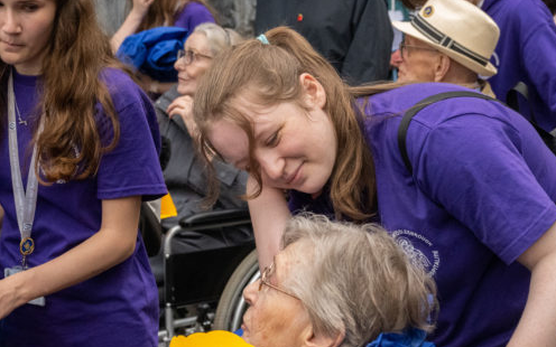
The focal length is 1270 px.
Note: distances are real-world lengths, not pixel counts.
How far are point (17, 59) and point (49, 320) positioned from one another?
1.90 feet

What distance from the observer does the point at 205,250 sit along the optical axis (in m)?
4.52

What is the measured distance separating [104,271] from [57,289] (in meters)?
0.15

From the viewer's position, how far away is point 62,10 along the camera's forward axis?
270 centimetres

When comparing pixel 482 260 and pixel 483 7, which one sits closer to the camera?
pixel 482 260

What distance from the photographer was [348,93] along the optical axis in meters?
2.36

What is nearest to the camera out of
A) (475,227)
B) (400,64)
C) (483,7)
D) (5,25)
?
(475,227)

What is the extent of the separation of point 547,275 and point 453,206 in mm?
195

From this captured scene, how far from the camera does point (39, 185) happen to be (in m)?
2.73

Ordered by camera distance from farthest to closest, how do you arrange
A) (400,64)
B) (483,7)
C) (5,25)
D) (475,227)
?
(483,7) → (400,64) → (5,25) → (475,227)

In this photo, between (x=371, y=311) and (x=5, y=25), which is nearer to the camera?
(x=371, y=311)

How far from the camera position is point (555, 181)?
93.6 inches

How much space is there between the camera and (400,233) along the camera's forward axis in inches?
90.7

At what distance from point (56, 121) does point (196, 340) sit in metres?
0.80

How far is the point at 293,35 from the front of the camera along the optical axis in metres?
2.44

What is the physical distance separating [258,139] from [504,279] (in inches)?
20.4

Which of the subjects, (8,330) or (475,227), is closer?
(475,227)

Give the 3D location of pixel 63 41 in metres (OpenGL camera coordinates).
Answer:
(-0.46, 0.28, -2.69)

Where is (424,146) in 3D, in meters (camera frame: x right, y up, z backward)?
(0.25, 0.05, -2.20)

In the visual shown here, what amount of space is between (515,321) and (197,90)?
736 mm

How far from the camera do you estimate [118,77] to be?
109 inches

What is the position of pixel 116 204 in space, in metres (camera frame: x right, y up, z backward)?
(-0.35, -0.07, -2.71)

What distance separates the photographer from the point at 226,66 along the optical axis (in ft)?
7.73
